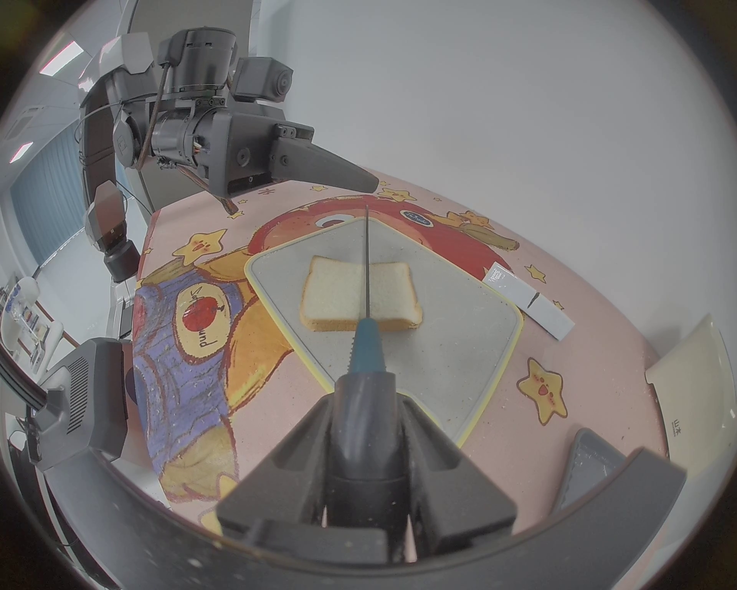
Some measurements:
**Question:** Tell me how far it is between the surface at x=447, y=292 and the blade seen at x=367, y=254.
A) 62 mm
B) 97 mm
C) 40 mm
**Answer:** B

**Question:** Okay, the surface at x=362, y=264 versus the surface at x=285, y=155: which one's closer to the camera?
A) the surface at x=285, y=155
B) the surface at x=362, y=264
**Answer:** A

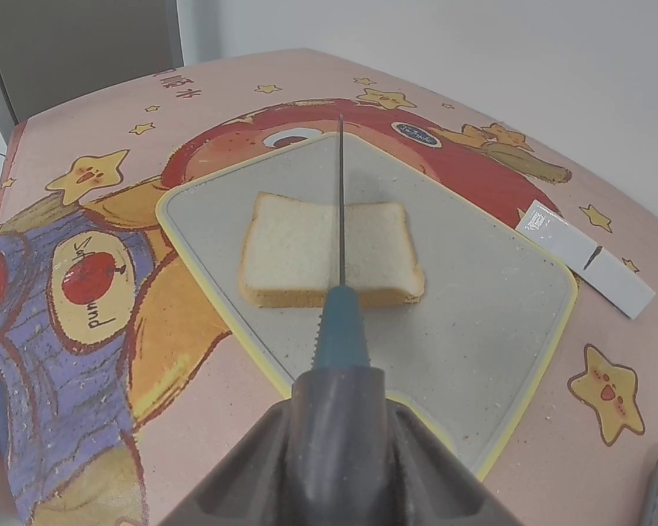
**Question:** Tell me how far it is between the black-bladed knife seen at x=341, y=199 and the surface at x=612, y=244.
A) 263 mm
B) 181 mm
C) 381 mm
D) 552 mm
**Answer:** A

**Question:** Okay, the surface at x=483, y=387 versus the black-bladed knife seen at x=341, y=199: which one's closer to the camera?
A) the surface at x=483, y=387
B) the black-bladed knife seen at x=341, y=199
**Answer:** A

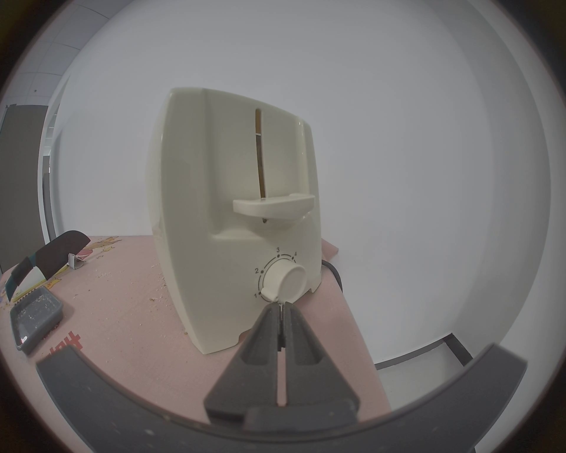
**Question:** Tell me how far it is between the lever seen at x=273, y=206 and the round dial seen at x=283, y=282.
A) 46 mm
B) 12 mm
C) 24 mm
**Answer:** A

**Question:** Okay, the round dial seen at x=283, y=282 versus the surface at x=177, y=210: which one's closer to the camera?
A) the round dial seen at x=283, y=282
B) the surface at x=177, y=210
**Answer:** B

